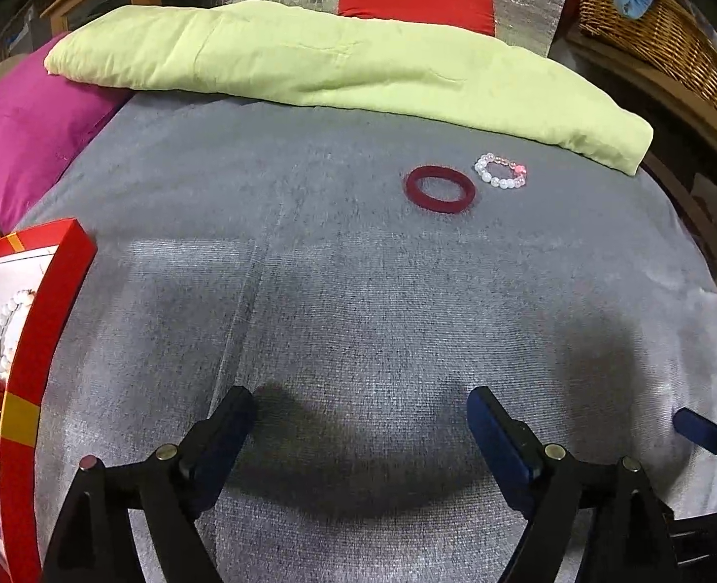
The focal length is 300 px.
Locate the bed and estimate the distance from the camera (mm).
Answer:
[358,285], 149 mm

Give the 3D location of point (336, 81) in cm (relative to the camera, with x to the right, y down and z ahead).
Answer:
(-2.3, -21.9, 26.0)

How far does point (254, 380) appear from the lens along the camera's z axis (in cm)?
11.7

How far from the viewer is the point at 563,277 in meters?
0.162

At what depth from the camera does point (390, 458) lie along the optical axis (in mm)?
103

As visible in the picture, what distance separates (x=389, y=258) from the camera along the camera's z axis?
0.160m

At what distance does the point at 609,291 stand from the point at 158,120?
47.6 centimetres

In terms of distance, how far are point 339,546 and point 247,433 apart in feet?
0.182

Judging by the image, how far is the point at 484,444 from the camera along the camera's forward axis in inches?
3.48

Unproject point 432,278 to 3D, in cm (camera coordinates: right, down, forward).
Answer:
(3.8, -0.7, 15.4)

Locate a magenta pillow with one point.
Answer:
[17,137]

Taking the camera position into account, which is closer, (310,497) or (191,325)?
(310,497)

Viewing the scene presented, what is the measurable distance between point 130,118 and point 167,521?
0.436 meters

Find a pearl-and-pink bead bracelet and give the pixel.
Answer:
[500,172]

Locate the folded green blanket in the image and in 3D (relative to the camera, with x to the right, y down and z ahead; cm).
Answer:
(338, 58), at (-2.0, -23.7, 24.1)

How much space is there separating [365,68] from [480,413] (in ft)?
1.041

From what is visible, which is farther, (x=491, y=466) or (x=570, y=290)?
(x=570, y=290)

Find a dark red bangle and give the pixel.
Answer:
[440,189]

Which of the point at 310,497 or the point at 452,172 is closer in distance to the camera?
the point at 310,497

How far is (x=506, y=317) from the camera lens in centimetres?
14.2

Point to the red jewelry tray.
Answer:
[38, 335]

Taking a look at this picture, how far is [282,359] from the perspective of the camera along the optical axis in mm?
124

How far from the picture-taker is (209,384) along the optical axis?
0.375 ft
